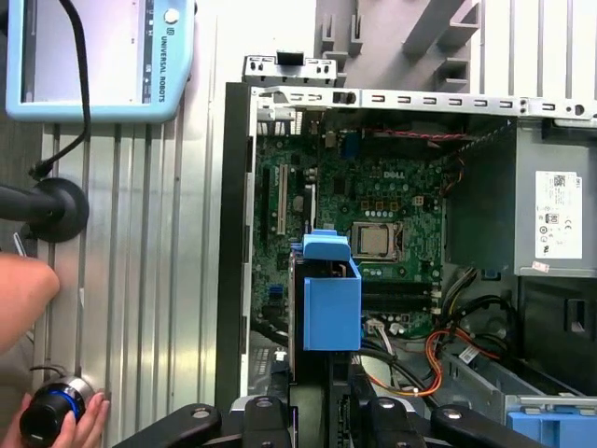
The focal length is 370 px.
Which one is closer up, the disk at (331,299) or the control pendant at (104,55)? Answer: the disk
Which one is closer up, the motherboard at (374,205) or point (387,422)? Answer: point (387,422)
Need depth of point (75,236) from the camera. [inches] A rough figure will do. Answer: about 19 inches
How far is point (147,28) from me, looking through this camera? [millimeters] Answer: about 443 millimeters
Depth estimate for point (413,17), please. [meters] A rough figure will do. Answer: about 0.48 meters
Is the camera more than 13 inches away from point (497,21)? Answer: yep
